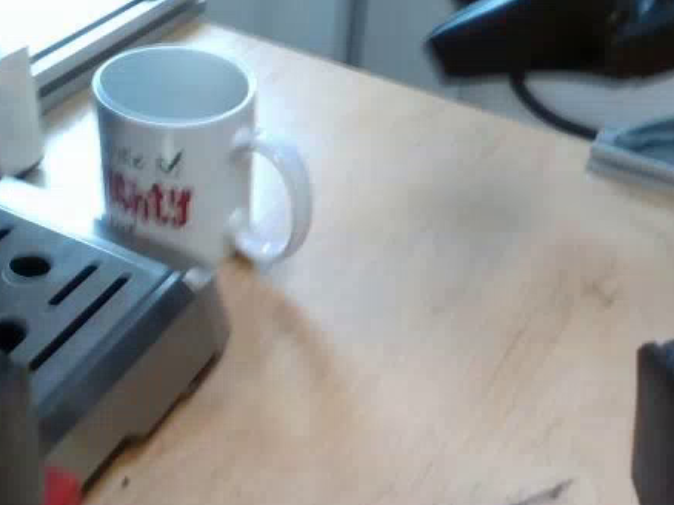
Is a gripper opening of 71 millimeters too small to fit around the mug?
Yes
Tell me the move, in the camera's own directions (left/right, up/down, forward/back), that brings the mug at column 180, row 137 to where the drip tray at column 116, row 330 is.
Left: 16 millimeters, down: 83 millimeters and back: 65 millimeters
